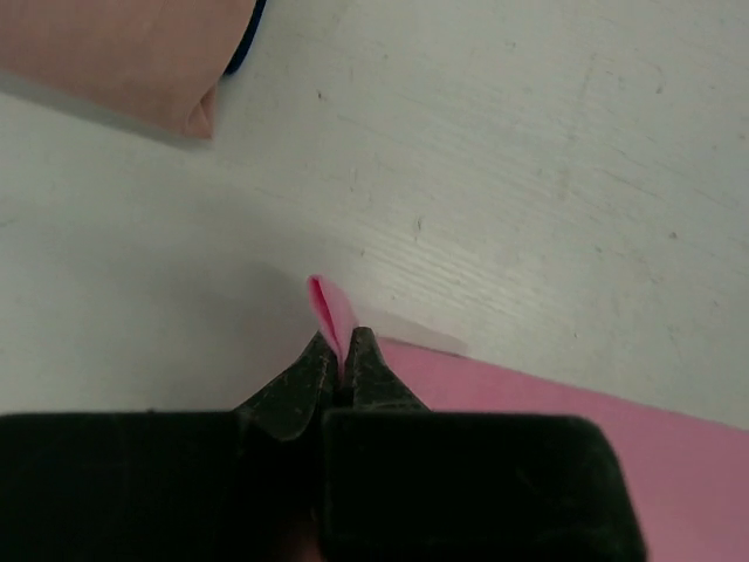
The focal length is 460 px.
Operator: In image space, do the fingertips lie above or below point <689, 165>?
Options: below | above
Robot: below
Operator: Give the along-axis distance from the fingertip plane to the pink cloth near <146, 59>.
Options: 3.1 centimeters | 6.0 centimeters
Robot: 6.0 centimeters
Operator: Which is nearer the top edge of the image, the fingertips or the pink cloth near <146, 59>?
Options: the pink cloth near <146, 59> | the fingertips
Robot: the pink cloth near <146, 59>
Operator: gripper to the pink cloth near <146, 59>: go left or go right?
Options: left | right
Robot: left
